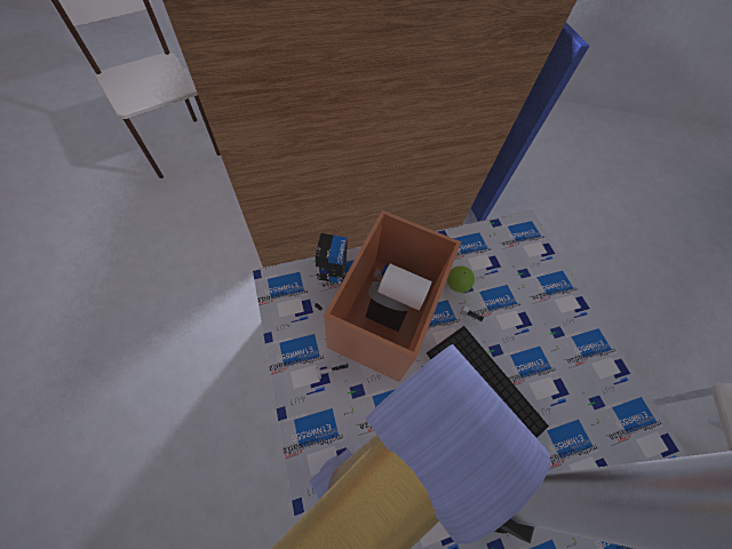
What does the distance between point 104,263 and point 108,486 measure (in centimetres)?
109.3

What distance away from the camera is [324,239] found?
0.906m

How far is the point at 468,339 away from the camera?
0.924 metres

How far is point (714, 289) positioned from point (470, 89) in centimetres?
216.4

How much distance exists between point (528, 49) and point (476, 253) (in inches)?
22.11

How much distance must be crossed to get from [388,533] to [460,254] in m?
0.912

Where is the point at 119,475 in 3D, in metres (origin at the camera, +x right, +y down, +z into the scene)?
(-1.015, 0.827, 1.463)

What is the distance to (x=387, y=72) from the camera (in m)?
0.891

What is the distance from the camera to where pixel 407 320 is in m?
0.952

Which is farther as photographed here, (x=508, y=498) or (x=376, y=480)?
(x=376, y=480)

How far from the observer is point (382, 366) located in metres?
0.828

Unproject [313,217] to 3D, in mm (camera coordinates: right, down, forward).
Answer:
(-192, -209, 1310)

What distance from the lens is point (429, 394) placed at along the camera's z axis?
0.223m

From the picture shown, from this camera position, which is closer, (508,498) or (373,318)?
(508,498)

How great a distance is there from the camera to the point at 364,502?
0.771 feet

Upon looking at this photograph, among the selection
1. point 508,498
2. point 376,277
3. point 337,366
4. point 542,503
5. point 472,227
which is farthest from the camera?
point 472,227

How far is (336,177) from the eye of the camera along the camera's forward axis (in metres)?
1.163
